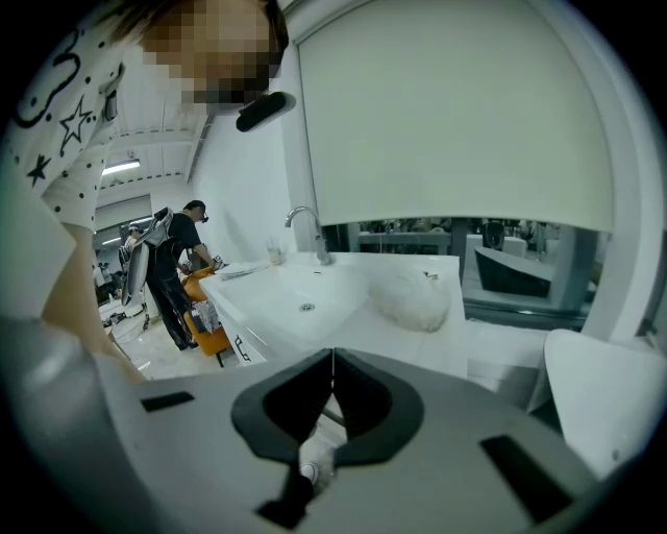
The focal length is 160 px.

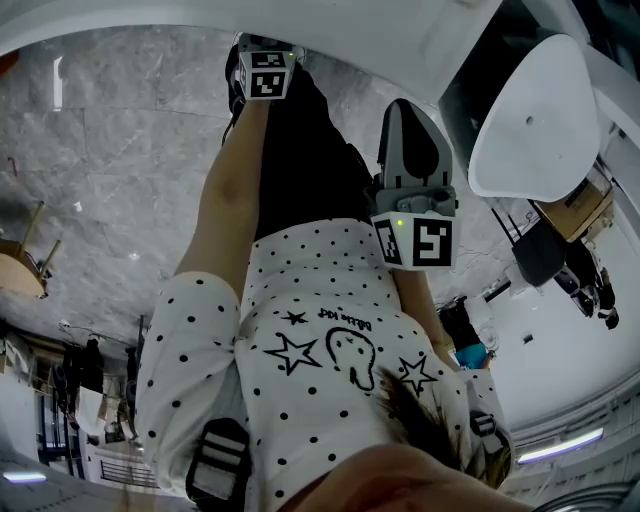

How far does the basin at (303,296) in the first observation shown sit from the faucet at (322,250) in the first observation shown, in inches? Roughly 9.3 inches
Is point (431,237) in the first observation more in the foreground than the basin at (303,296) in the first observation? No
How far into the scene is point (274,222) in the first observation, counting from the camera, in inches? Roughly 36.9 inches
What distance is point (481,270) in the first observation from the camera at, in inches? Roughly 41.6 inches
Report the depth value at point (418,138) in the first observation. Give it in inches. Roughly 19.6 inches
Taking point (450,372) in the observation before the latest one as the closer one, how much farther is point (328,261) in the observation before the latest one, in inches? Roughly 21.1 inches
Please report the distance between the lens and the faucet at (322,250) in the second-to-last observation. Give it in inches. Roughly 24.3 inches
